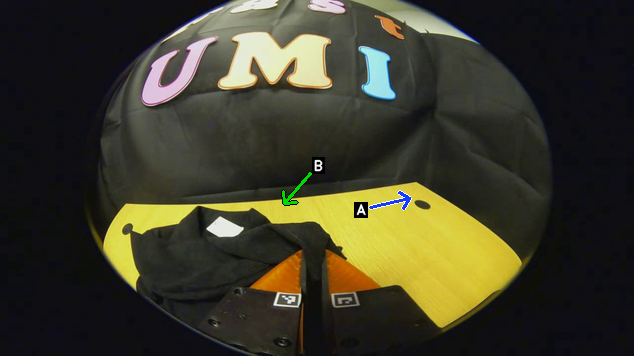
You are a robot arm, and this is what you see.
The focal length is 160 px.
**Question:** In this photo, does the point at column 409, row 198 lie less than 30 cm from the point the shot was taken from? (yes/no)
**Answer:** No

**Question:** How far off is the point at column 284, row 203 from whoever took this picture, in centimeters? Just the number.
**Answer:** 40.5

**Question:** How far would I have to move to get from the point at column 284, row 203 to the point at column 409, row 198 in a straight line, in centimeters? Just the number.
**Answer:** 37.6

